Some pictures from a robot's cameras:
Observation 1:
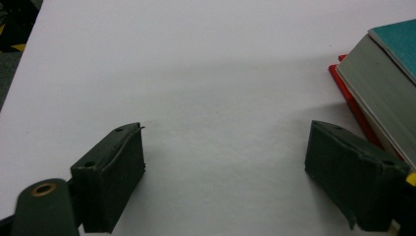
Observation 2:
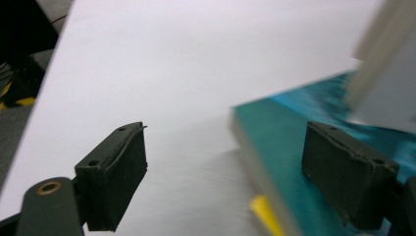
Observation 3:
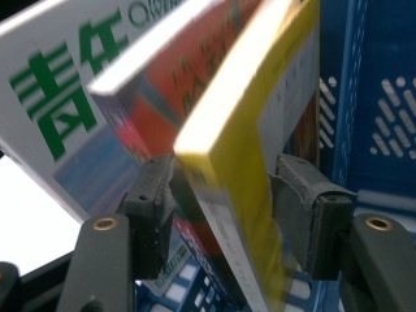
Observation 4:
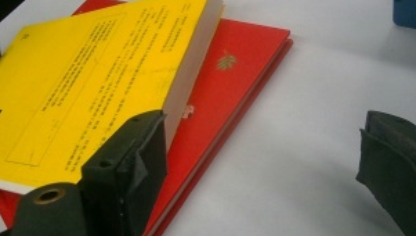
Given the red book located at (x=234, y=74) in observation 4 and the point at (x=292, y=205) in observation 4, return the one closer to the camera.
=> The point at (x=292, y=205) in observation 4.
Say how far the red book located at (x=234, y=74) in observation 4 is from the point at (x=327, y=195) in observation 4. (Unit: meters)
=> 0.080 m.
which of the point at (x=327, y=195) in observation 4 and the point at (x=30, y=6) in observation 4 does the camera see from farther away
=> The point at (x=30, y=6) in observation 4.
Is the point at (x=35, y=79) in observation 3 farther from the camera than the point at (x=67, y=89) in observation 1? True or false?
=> True.
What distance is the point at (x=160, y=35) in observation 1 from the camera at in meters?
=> 0.145 m.
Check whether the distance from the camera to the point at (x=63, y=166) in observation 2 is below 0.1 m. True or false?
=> False.
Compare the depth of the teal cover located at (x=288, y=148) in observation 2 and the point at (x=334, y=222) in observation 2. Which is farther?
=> The teal cover located at (x=288, y=148) in observation 2.
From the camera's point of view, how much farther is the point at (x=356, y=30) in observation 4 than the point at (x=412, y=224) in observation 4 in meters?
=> 0.086 m.
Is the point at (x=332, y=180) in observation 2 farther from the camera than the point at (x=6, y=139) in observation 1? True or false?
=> False.
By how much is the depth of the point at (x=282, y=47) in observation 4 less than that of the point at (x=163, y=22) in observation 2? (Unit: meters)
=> 0.115 m.
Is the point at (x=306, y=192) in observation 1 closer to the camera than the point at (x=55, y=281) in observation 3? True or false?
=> False.
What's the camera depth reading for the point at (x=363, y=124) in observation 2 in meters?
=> 0.119 m.
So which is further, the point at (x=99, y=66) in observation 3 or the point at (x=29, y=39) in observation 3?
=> The point at (x=99, y=66) in observation 3.
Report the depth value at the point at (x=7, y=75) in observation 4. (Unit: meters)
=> 0.267 m.
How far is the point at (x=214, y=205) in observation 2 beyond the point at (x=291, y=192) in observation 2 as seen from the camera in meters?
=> 0.047 m.
